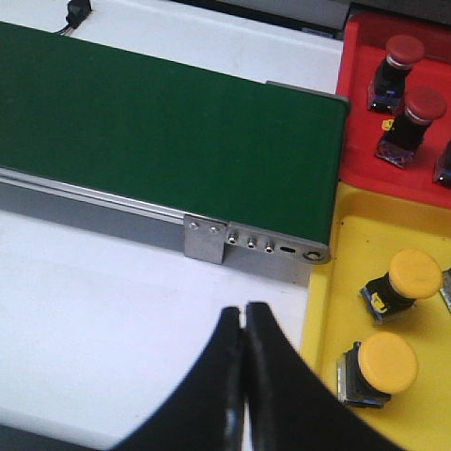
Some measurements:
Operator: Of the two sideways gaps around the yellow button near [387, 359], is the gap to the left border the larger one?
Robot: yes
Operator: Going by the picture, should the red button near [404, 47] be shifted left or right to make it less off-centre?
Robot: left
